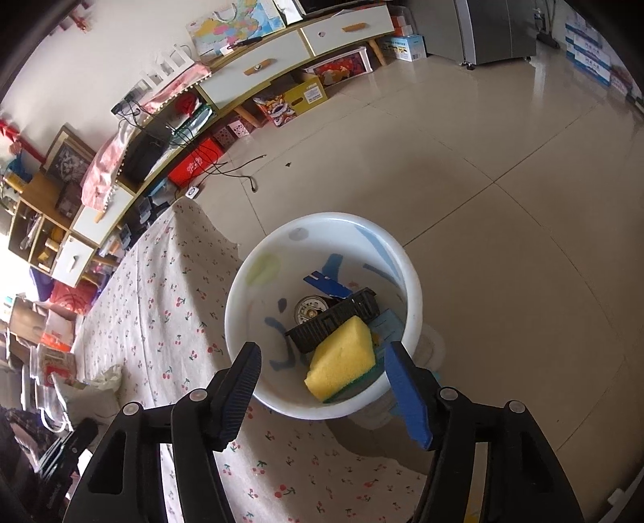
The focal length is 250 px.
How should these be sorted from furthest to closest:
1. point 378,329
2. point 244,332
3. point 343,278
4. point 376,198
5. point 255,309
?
point 376,198
point 343,278
point 378,329
point 255,309
point 244,332

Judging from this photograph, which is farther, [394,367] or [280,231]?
[280,231]

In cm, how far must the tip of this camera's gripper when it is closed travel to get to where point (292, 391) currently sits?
12.8

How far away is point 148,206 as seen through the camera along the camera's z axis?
0.899 metres

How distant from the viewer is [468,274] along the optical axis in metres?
0.452

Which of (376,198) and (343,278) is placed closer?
(343,278)

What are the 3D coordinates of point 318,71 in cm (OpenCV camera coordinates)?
(-2.5, -98.7, 84.1)

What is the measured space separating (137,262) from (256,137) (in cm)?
87.0

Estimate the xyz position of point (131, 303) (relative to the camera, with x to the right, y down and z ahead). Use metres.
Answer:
(-0.299, 0.031, 0.301)

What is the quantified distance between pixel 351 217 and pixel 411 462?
44.6cm

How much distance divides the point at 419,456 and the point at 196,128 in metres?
1.261

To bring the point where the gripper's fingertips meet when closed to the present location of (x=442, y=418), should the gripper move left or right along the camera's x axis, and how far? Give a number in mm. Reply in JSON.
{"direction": "right", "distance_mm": 37}

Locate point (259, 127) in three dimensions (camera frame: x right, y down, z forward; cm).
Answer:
(-30.2, -73.3, 97.4)

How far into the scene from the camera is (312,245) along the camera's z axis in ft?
0.891

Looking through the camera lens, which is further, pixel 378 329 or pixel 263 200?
pixel 263 200

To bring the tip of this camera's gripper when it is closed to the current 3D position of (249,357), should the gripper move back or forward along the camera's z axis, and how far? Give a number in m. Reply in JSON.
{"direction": "back", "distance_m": 0.031}

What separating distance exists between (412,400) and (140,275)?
402mm

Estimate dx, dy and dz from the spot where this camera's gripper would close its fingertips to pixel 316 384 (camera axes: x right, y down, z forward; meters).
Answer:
(-0.008, 0.057, 0.086)

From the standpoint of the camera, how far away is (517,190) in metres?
0.463

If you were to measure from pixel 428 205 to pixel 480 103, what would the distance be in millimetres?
607

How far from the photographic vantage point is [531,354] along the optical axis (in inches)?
13.58

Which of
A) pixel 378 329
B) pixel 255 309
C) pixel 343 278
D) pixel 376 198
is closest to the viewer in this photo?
pixel 255 309

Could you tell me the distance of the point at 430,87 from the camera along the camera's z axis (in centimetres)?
72.2

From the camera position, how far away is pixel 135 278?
32.1 cm

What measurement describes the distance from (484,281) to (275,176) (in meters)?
0.702

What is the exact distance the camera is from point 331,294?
29.7 centimetres

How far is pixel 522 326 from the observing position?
1.221 feet
